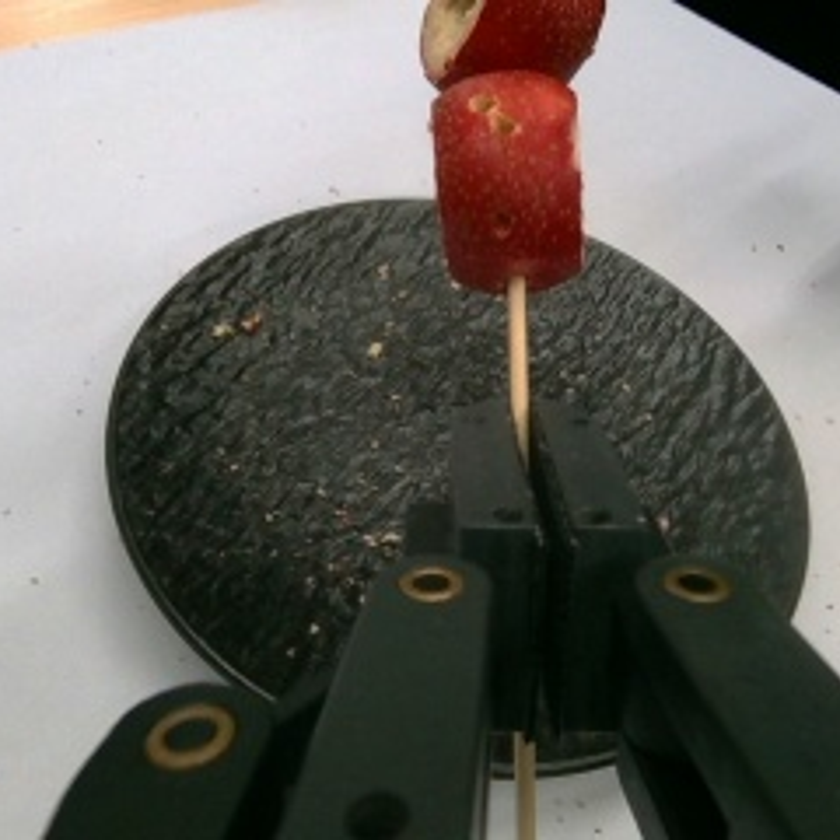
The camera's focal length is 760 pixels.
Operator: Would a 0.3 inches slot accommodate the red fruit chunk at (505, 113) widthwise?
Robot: No.
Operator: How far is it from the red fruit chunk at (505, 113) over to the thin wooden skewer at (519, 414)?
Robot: 1.5 inches.
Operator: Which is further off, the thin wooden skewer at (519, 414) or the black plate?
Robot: The black plate.
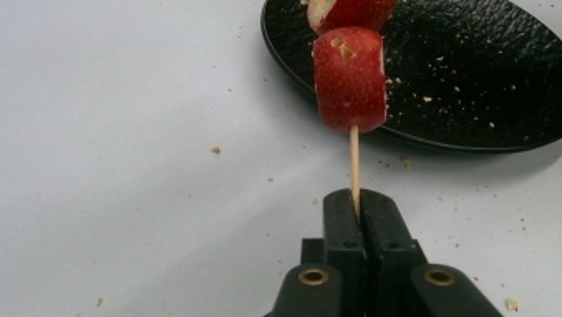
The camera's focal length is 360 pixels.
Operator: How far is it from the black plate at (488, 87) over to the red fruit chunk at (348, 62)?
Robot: 6.7 inches.
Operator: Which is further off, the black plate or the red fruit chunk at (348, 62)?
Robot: The black plate.
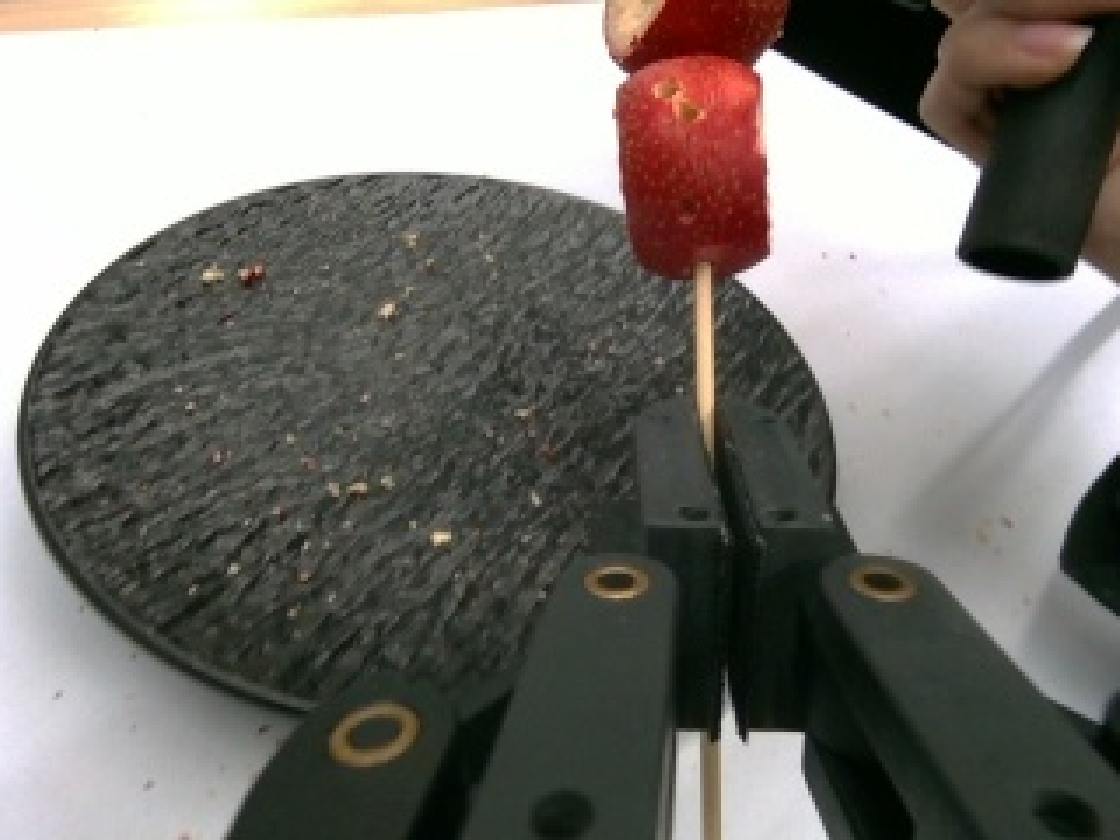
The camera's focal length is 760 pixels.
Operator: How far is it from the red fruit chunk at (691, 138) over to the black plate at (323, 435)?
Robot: 5.5 inches.
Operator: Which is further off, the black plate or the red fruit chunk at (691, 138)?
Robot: The black plate.
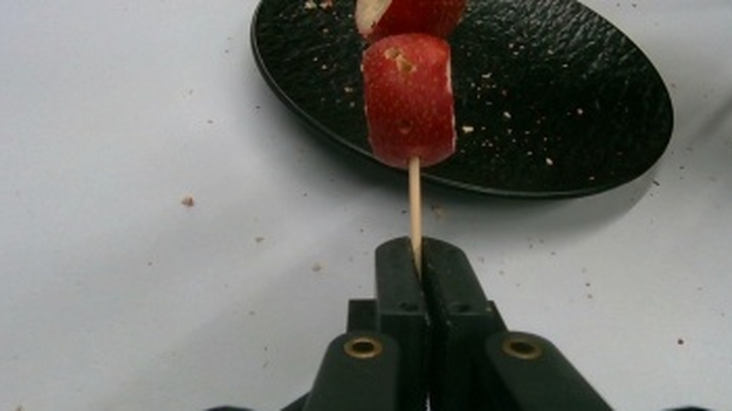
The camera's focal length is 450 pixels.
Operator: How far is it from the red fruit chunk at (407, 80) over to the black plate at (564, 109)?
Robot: 6.3 inches.
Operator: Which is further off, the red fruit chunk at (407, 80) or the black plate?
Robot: The black plate.
